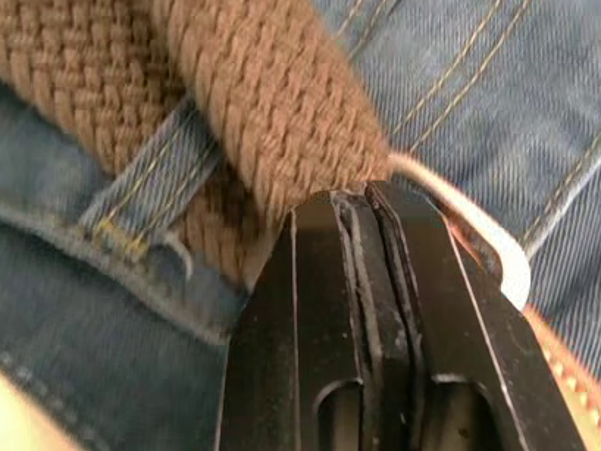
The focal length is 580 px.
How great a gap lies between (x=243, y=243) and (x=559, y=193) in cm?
7.9

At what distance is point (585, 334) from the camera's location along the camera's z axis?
0.415 ft

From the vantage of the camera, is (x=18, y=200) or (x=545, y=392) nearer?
(x=545, y=392)

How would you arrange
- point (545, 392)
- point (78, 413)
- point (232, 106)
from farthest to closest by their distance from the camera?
point (78, 413)
point (232, 106)
point (545, 392)

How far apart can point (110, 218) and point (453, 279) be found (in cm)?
6.5

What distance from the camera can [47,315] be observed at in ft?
0.408

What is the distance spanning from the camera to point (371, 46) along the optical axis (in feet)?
0.501

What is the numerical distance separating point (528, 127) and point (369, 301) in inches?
3.83

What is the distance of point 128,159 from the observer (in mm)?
106

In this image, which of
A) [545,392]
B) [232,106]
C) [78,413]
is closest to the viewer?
[545,392]

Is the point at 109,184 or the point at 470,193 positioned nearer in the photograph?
the point at 109,184

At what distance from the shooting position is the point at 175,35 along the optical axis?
3.67 inches

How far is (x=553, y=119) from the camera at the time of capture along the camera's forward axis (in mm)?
143

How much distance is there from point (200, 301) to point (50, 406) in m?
0.039

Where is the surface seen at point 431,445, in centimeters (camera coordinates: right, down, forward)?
(1.4, 2.3, 6.2)

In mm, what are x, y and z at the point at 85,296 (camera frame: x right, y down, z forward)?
(-45, 15, 124)

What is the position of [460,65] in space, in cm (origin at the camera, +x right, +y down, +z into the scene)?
(4.3, -4.3, 15.0)

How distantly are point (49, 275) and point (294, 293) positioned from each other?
80 millimetres

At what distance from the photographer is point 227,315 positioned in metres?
0.113

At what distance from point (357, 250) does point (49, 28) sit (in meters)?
0.073

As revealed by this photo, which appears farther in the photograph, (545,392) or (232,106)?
(232,106)

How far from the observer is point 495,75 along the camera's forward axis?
0.149 metres

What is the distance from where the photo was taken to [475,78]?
0.487ft
